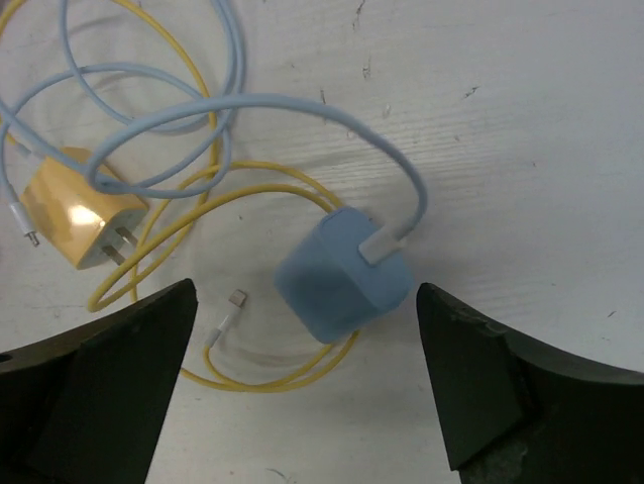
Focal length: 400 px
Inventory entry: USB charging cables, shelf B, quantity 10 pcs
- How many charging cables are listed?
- The entry lists 10 pieces.
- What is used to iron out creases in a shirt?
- A clothes iron
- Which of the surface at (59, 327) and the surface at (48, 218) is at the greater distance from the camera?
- Farther: the surface at (59, 327)
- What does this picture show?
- A yellow charger and a blue charger lie with their matching cables on a worn, pale surface, between two dark gripper fingers.
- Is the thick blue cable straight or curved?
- Curved into loops
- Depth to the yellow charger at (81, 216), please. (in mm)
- About 177 millimeters from the camera.
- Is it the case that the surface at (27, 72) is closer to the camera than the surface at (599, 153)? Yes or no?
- No
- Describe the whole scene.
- A wrist camera looks down at a scuffed, whitish surface with a blue charging block near the middle and a yellow one at the left. Blue and yellow cables loop around them, with some loose connector ends showing. Two dark gripper fingers reach in from the bottom corners.
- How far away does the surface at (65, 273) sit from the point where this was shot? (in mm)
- Around 217 millimeters.
